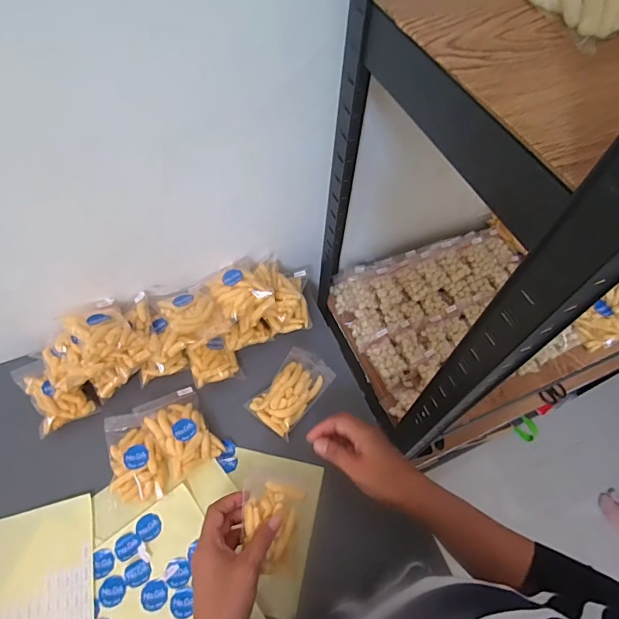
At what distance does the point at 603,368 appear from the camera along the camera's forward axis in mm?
1024

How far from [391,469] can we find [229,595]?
18.9cm

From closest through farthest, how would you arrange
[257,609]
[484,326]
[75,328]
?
[484,326]
[257,609]
[75,328]

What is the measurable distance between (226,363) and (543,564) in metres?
0.420

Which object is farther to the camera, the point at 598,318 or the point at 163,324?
the point at 598,318

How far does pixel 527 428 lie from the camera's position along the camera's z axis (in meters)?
1.305

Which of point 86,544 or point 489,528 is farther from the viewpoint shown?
point 86,544

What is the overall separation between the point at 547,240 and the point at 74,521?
556 millimetres

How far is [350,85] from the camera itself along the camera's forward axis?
0.393 metres

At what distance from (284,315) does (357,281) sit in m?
0.139

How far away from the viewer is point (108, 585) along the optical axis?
464 mm

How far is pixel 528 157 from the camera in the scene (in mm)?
240

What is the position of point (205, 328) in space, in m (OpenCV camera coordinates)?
(-0.138, 0.025, 0.559)

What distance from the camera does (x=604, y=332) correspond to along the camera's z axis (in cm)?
64.3

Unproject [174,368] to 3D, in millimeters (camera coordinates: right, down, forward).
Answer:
(-187, 81, 583)

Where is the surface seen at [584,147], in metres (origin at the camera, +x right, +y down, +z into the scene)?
(0.151, -0.089, 0.231)

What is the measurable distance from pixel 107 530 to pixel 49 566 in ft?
0.215

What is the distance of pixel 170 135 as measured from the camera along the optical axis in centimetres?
74.8

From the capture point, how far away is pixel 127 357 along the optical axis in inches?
21.05

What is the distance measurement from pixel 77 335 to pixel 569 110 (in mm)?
535

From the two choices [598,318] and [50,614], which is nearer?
[50,614]

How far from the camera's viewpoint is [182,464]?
507mm

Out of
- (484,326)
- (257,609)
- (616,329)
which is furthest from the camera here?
(616,329)
